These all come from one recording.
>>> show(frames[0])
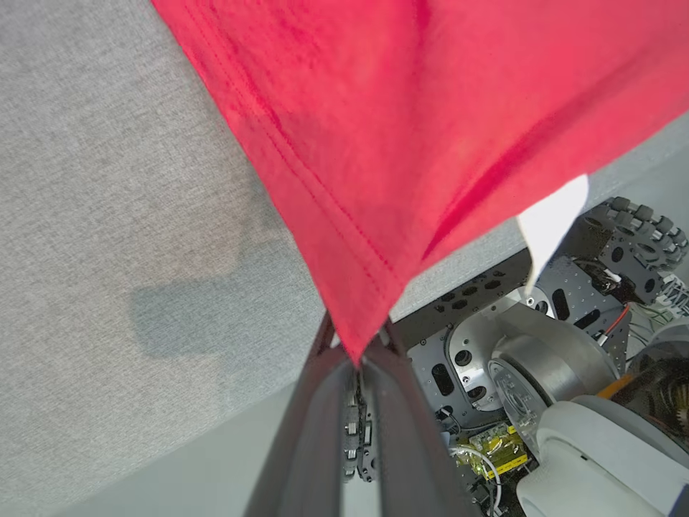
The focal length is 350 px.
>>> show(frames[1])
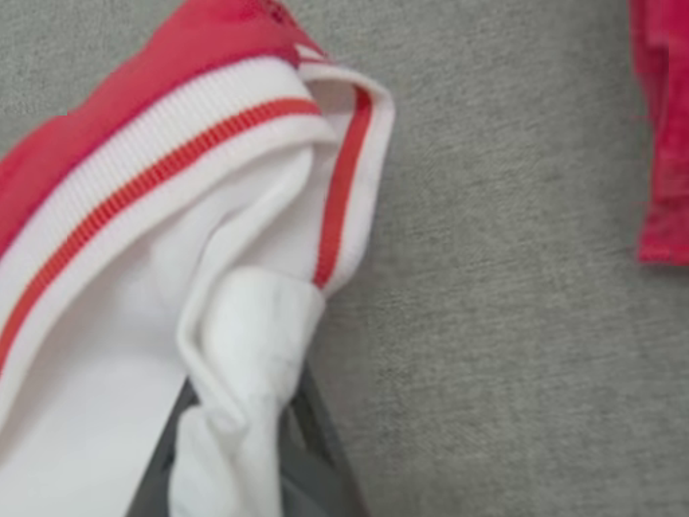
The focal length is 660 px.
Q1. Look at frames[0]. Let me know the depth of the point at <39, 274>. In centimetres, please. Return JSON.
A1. {"answer_cm": 17.7}

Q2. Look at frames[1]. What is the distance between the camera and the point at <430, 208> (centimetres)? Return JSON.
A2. {"answer_cm": 14.2}

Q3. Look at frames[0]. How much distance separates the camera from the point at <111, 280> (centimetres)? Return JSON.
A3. {"answer_cm": 18.6}

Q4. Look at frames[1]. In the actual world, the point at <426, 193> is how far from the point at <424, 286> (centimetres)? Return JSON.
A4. {"answer_cm": 2.2}

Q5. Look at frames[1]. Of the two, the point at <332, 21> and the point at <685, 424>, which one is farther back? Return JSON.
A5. {"answer": "point at <332, 21>"}

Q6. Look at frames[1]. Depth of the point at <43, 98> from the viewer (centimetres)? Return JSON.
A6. {"answer_cm": 19.0}

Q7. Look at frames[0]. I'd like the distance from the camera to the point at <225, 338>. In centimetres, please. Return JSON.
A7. {"answer_cm": 21.1}

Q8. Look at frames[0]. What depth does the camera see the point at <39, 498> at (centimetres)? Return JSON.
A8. {"answer_cm": 20.3}

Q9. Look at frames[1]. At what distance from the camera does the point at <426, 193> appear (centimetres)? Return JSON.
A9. {"answer_cm": 14.4}

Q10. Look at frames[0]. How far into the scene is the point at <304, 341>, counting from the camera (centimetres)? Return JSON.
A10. {"answer_cm": 22.7}

